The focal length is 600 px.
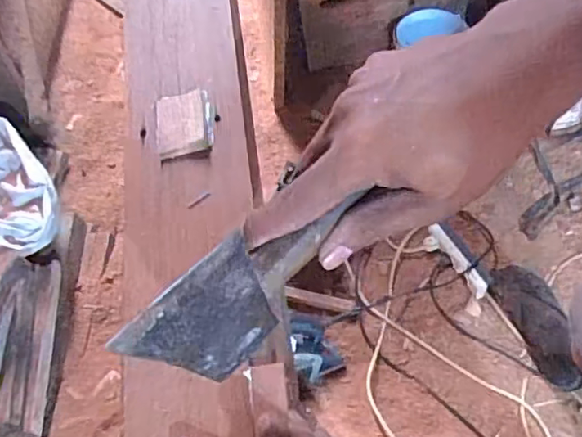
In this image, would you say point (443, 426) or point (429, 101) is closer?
point (429, 101)

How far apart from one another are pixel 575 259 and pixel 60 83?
1397 mm

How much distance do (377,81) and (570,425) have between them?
1.083 metres

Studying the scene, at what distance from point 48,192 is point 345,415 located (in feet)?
2.426

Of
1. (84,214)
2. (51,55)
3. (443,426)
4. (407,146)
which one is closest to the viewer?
(407,146)

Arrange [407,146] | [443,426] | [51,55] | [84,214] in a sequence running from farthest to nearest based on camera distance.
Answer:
[51,55] → [84,214] → [443,426] → [407,146]

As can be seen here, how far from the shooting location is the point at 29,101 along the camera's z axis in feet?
4.840

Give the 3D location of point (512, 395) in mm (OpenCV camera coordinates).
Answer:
(438, 351, 1184)

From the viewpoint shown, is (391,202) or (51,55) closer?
(391,202)

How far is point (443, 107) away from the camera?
284mm

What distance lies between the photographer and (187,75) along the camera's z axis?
0.501 meters

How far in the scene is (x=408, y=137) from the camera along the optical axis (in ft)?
0.931

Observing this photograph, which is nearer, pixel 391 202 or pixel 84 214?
pixel 391 202

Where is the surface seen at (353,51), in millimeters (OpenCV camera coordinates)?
(164, -437, 1571)

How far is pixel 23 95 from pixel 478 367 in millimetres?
1228

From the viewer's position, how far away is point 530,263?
1.322m

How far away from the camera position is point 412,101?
0.938ft

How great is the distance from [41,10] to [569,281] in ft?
4.952

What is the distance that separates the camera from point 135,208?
0.452 meters

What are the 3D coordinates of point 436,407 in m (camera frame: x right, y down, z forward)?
(0.286, 0.371, 1.178)

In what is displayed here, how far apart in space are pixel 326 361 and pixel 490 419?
0.337 m

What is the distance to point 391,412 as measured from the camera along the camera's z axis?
1.162 meters

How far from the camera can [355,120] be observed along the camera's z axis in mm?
292
